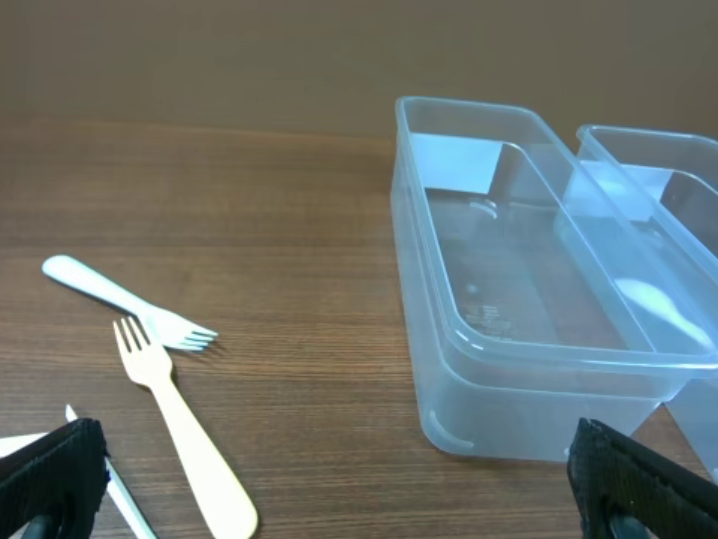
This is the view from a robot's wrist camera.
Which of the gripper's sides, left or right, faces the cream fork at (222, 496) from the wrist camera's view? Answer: left
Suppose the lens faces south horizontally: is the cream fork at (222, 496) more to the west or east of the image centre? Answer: east
